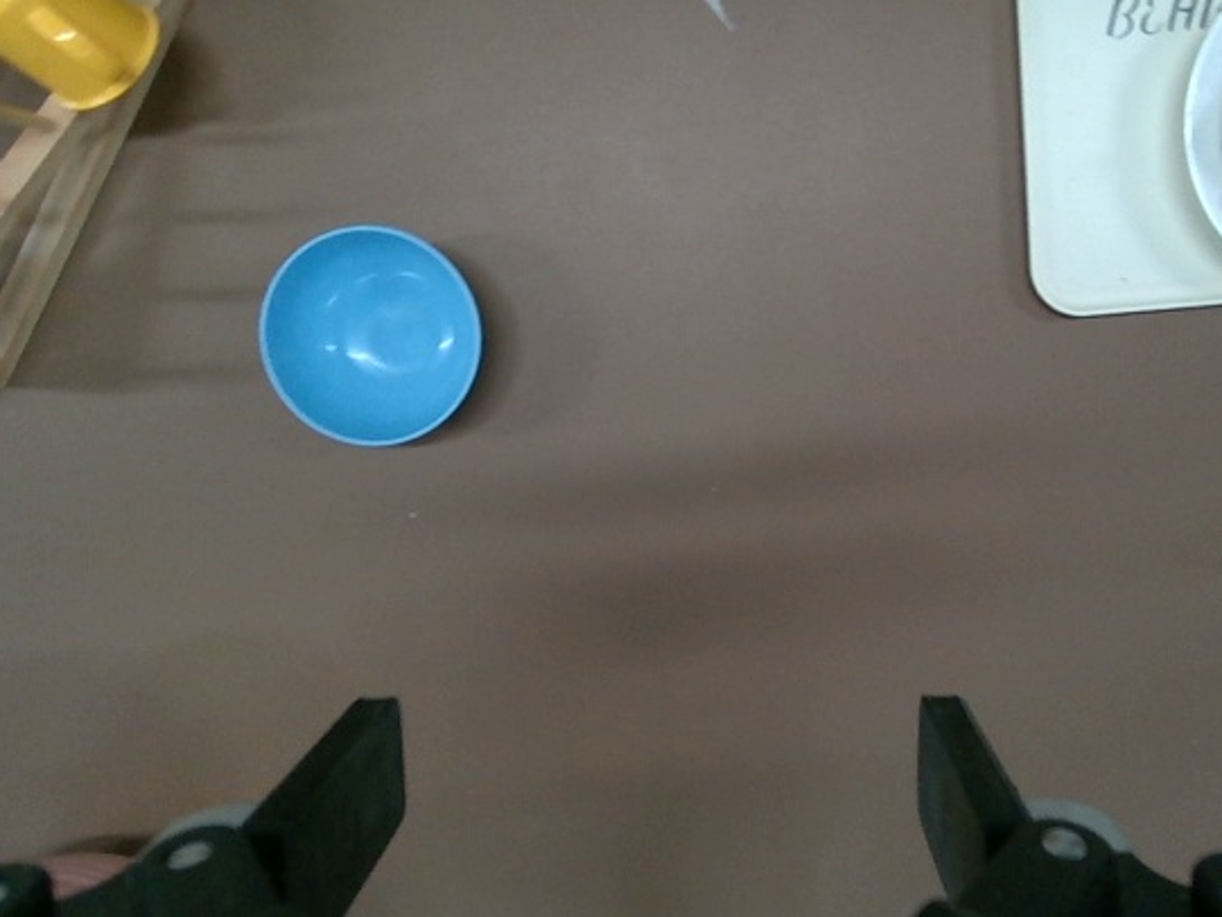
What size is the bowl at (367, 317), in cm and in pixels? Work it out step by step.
Real size ≈ 13.2 cm
Edges: (260, 336), (482, 336)
Size in the image = 482 - 260 = 222 px
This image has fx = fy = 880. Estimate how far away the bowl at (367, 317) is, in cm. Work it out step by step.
Depth = focal length × real size / size in the image = 880 × 13.2 / 222 = 52.3 cm
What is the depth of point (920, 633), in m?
0.602
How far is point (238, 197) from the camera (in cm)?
57.0
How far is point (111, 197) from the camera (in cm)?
56.9
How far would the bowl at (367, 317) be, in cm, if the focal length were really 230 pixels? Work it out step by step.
Depth = focal length × real size / size in the image = 230 × 13.2 / 222 = 13.7 cm
